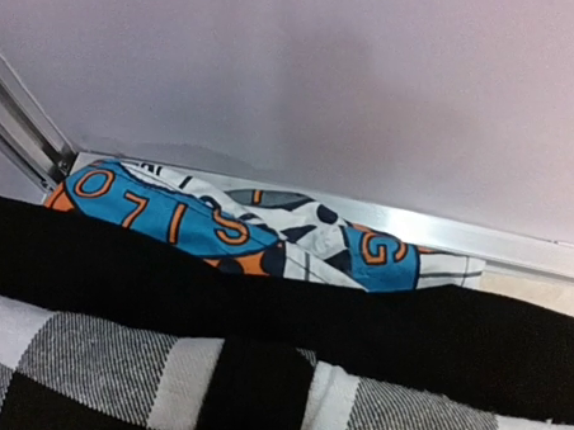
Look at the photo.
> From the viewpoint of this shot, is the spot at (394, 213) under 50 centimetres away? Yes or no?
yes
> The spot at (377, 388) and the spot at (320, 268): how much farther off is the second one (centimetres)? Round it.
Approximately 7 centimetres.
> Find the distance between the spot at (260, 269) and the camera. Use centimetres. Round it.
The camera is 16 centimetres from the spot at (260, 269).
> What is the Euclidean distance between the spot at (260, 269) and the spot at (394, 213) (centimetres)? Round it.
It comes to 12 centimetres.
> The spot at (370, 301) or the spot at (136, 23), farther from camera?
That's the spot at (136, 23).
